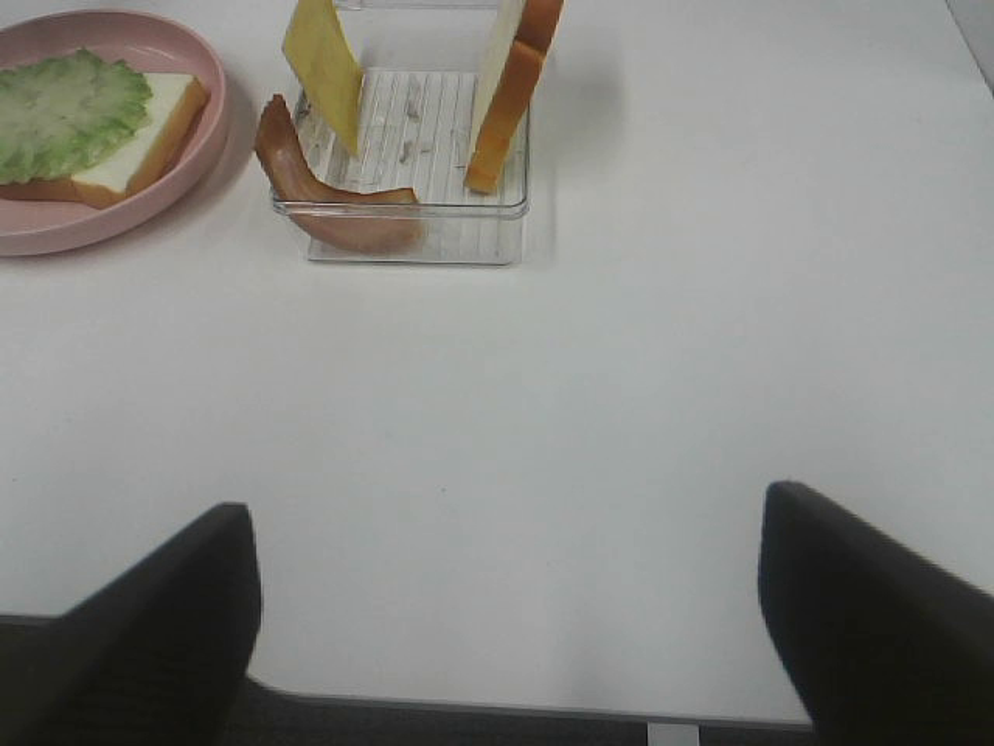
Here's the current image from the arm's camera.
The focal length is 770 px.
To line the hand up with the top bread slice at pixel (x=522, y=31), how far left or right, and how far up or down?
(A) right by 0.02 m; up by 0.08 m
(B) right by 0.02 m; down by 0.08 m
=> (A) right by 0.02 m; up by 0.08 m
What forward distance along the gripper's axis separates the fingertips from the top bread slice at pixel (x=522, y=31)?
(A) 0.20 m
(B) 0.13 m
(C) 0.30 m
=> (C) 0.30 m
